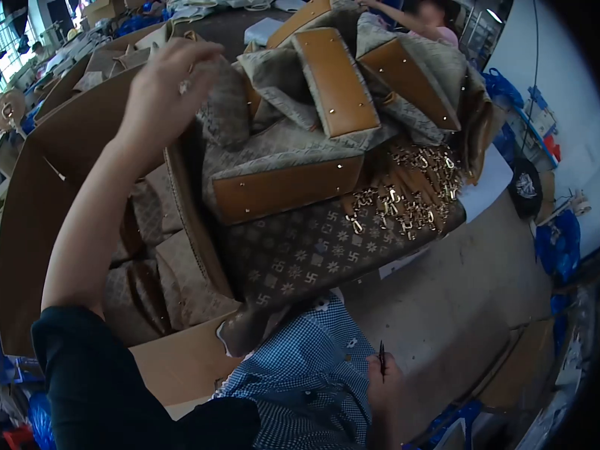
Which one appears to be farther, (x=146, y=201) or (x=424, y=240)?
(x=146, y=201)

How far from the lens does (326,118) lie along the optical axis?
16.06 inches

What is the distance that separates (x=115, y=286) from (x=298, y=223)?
69.0cm

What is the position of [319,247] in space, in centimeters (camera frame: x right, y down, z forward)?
(3.9, 4.4, 44.5)

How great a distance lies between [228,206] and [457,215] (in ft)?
2.050

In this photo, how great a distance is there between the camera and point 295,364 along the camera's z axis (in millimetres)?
453

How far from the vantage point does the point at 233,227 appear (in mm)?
438

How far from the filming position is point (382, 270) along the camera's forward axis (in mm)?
1071

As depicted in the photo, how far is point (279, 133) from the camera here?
49.6cm

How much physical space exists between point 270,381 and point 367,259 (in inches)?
13.02

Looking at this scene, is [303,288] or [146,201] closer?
[303,288]

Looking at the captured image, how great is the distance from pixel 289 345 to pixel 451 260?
1356 mm

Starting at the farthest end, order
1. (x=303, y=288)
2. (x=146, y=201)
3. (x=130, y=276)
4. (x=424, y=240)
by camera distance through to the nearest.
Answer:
(x=146, y=201), (x=130, y=276), (x=424, y=240), (x=303, y=288)

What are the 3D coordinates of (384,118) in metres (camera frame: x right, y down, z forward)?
(0.204, -0.249, 0.475)

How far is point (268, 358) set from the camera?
0.447 metres

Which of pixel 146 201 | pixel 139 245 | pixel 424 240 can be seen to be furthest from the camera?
pixel 146 201

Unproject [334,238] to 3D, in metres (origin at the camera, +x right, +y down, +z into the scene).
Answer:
(0.069, 0.026, 0.458)

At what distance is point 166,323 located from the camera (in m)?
0.652

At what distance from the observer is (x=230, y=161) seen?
0.469 meters

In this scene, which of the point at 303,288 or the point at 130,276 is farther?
the point at 130,276

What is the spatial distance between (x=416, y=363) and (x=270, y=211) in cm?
124.7

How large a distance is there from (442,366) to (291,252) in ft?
4.442

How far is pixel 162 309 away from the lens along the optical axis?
2.210 feet
